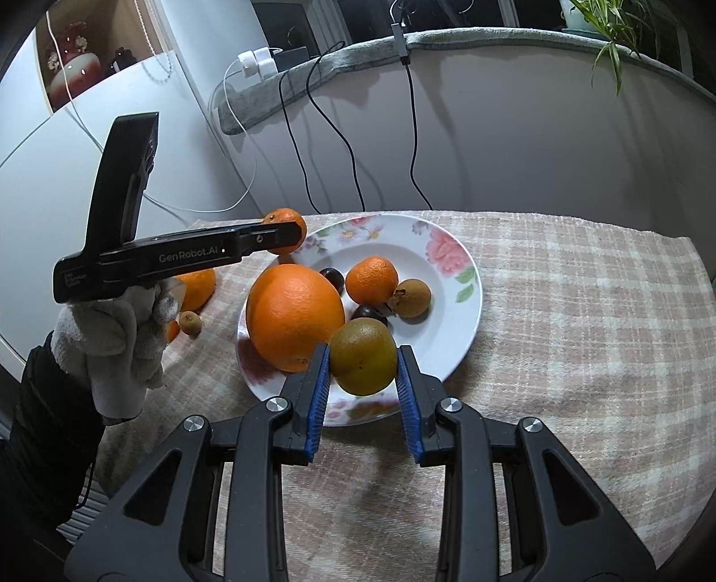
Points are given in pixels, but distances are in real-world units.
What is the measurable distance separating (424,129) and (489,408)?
392 millimetres

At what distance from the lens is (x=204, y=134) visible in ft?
1.581

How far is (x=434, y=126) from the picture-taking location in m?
0.362

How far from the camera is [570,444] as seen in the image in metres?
0.101

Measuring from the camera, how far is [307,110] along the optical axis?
0.411 metres

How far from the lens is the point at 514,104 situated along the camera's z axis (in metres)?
0.281

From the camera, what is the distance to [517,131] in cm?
31.0

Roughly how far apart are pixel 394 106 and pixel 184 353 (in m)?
0.437

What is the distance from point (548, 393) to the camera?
127mm

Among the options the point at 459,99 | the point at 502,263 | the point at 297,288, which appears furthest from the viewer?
the point at 459,99

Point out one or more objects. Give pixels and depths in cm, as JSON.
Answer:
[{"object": "brown fruit", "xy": [412, 292], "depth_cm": 17.8}, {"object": "small tangerine", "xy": [372, 280], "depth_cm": 18.7}, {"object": "greenish-brown round fruit", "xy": [363, 356], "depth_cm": 10.5}]

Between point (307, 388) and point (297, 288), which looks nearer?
point (307, 388)

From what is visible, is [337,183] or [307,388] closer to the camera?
[307,388]

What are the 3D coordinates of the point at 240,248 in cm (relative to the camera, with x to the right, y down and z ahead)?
(-6.5, -1.9, 13.9)

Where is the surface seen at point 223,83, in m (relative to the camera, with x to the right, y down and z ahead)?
(-0.317, -0.465, 0.457)

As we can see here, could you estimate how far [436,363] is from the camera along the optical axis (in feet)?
0.461

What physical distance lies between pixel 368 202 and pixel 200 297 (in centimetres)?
36.5

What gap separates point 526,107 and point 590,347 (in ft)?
1.087
